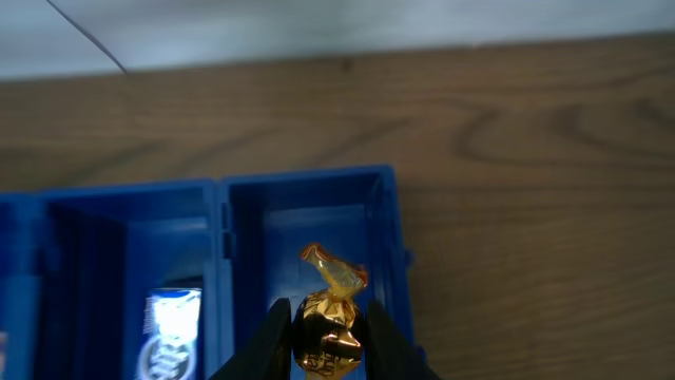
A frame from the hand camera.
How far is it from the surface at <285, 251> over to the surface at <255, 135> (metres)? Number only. 0.100
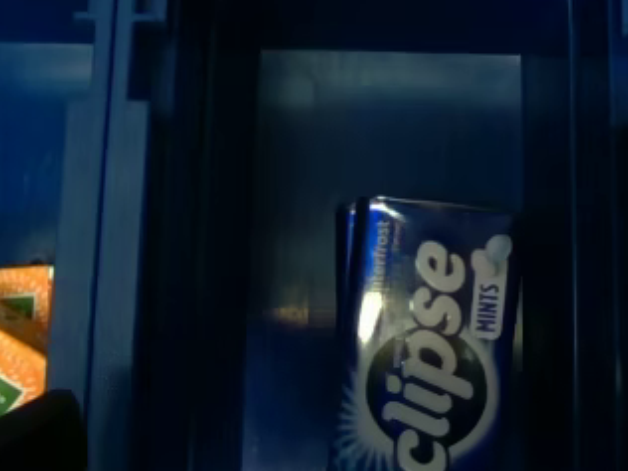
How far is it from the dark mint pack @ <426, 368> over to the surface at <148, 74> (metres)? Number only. 0.084
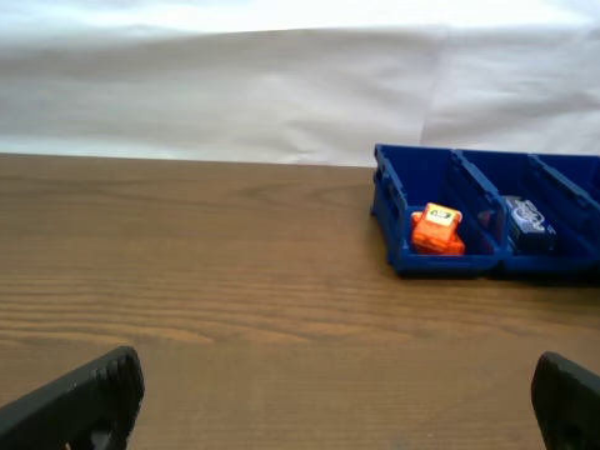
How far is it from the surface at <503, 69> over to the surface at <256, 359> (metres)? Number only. 0.510
